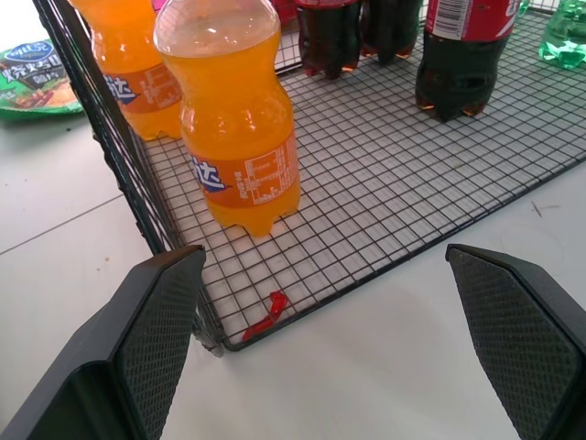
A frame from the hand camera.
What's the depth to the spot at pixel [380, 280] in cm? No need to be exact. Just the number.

21

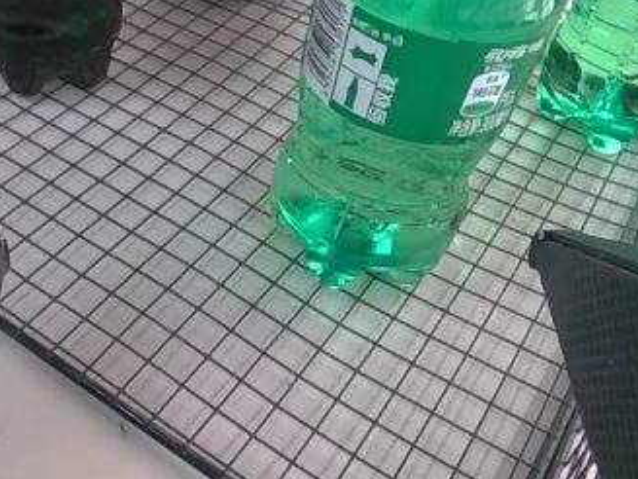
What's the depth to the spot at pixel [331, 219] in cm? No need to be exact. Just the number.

24

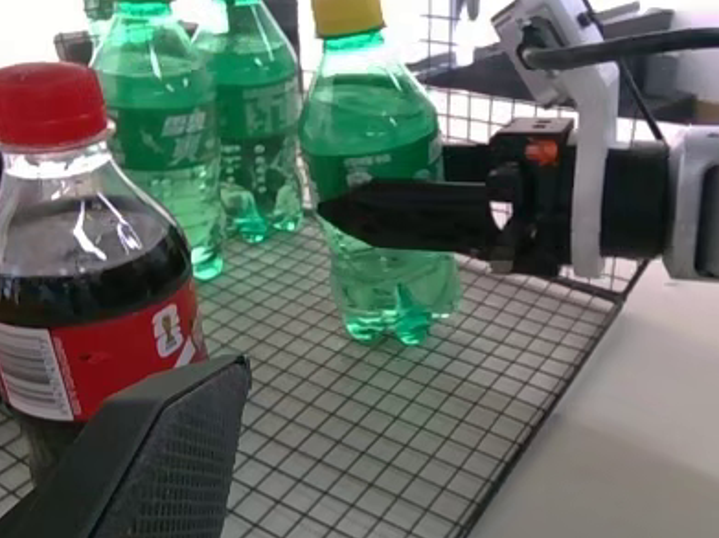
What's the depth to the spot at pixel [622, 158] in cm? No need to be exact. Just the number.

27

